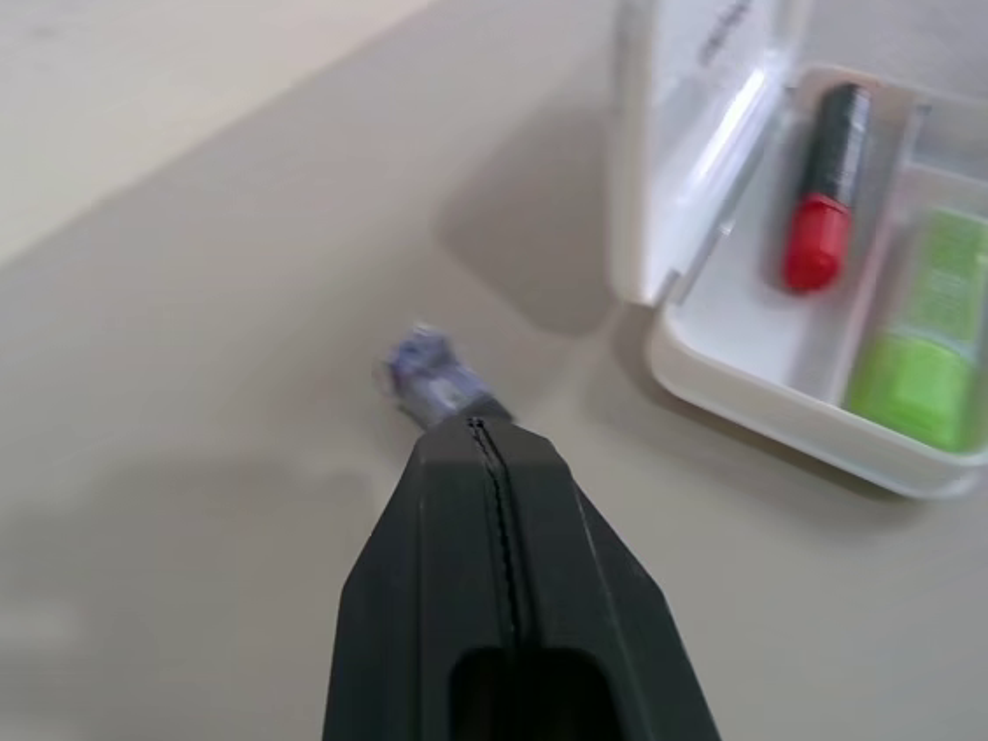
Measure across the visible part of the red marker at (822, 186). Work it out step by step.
True size ≈ 1.7 cm
Endpoints: (803, 183), (855, 193)
Size in pixels = √((855 − 803)² + (193 − 183)²) = 53 px
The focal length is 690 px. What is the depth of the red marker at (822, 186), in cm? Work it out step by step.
Depth = focal length × true size ÷ size in pixels = 690 × 1.7 ÷ 53 = 22.1 cm
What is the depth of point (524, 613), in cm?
6.0
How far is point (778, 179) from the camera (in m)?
0.243
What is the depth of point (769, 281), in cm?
21.3
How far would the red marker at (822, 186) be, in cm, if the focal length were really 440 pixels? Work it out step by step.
Depth = focal length × true size ÷ size in pixels = 440 × 1.7 ÷ 53 = 14.1 cm
